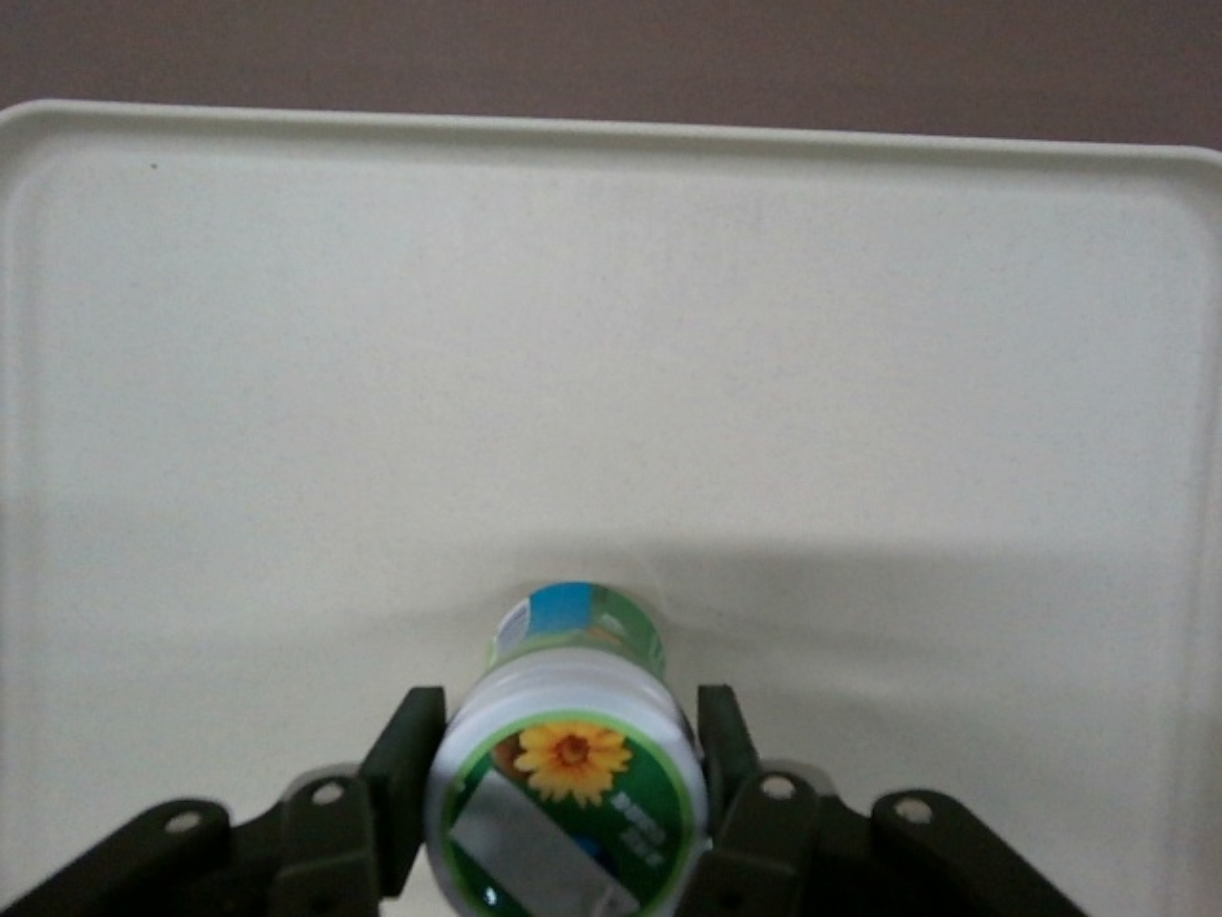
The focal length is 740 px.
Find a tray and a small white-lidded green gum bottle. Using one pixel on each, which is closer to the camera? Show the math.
Tray: at (863, 402), depth ≈ 22.1 cm
Small white-lidded green gum bottle: at (566, 801), depth ≈ 13.6 cm
Comparison: 13.6 < 22.1
Answer: small white-lidded green gum bottle
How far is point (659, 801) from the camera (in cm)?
13.6
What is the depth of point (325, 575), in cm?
22.6
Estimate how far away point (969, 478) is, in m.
0.221
